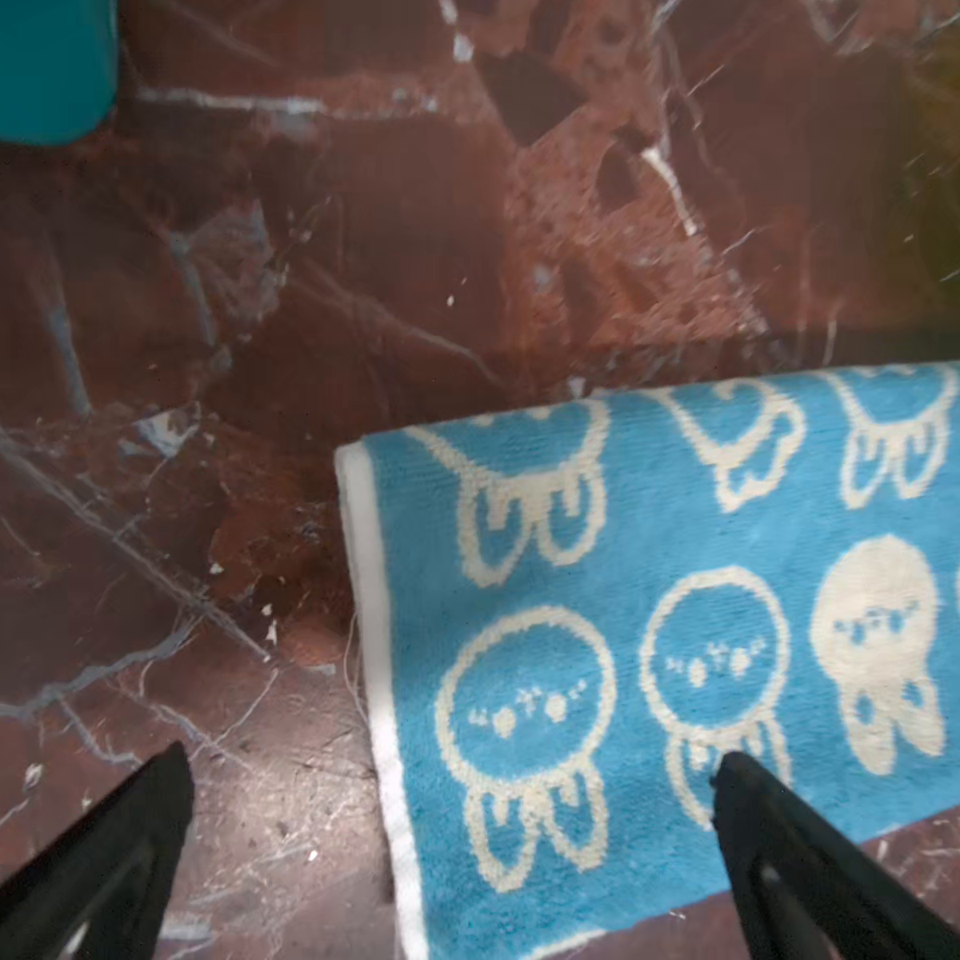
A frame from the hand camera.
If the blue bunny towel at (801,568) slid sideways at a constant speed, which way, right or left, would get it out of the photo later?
left
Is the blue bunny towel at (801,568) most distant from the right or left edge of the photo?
left
